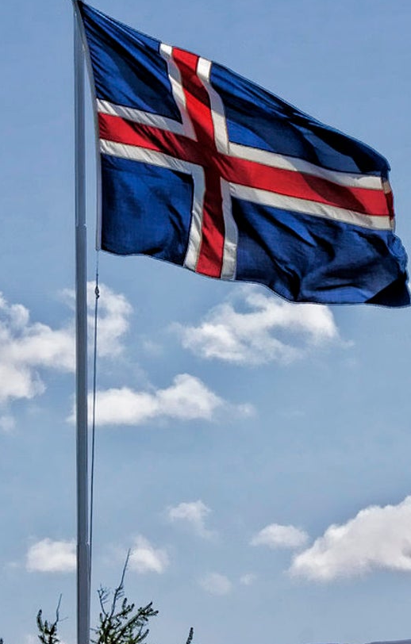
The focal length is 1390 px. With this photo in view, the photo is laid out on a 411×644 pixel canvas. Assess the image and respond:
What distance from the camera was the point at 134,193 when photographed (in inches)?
734

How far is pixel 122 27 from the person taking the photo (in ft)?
63.4

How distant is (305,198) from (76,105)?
4.17 metres

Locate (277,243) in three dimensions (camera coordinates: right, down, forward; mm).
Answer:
(1052, -1146, 20413)

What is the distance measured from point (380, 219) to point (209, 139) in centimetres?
315

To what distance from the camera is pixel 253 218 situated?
20233 mm

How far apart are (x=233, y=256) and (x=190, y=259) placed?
79cm

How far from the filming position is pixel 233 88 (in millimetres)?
20566

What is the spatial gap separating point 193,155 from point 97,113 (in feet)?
5.71

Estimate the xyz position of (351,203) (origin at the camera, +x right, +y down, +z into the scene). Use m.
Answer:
(2.22, -1.81, 21.28)

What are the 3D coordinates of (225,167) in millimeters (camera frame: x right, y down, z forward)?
(292, -2224, 20091)

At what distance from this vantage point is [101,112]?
18605 millimetres

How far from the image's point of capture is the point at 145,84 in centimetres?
1930

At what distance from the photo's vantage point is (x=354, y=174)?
2135 centimetres

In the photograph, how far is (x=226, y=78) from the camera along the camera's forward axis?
810 inches

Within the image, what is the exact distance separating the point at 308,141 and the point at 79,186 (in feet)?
14.2

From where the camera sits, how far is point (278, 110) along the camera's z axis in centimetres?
2100

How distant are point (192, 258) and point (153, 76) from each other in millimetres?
2576
